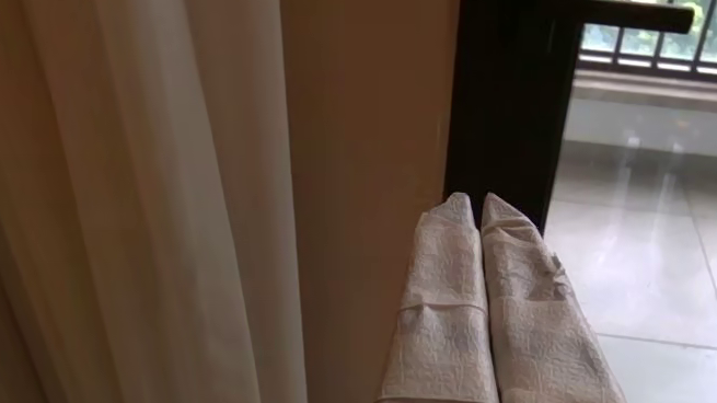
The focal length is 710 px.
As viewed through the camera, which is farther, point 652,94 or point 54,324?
point 652,94

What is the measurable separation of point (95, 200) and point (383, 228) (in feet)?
0.772

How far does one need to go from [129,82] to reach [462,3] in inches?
10.74

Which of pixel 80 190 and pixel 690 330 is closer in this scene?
pixel 80 190

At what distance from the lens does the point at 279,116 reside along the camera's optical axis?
1.655ft

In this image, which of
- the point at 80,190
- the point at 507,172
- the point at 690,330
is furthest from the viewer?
the point at 690,330

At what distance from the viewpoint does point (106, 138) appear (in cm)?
46.4

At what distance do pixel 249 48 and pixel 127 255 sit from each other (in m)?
0.168

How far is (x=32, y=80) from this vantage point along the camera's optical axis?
1.504 ft

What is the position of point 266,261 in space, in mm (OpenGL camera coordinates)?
(-69, -48, -551)

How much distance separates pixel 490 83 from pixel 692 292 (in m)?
1.320

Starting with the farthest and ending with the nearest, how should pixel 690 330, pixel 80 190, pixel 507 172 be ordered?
pixel 690 330 > pixel 507 172 > pixel 80 190

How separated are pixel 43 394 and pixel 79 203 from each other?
226 mm

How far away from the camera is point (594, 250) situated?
5.895 feet

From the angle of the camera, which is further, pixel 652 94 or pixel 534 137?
pixel 652 94

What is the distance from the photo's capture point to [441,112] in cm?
55.0

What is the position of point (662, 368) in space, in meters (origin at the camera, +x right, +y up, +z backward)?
(0.678, -0.372, -1.511)

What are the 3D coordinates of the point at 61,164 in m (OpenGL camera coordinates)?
(-0.191, 0.022, -0.484)

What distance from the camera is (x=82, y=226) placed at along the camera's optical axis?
0.502m

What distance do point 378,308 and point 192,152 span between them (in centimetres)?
26.3

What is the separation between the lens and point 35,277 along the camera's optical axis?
550 millimetres

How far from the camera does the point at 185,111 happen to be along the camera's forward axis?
46.6cm

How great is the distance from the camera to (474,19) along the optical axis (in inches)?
23.12
